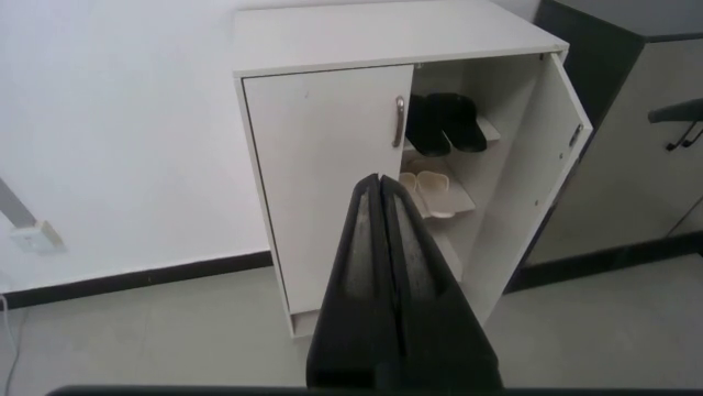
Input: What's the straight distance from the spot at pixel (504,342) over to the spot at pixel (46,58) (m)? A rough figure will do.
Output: 1.36
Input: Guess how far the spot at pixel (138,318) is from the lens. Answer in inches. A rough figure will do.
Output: 44
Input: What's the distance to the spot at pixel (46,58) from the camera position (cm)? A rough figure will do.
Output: 71
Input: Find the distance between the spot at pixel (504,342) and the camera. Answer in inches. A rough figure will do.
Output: 44
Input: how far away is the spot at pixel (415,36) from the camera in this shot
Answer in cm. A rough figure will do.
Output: 61
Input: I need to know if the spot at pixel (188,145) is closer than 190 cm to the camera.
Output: Yes
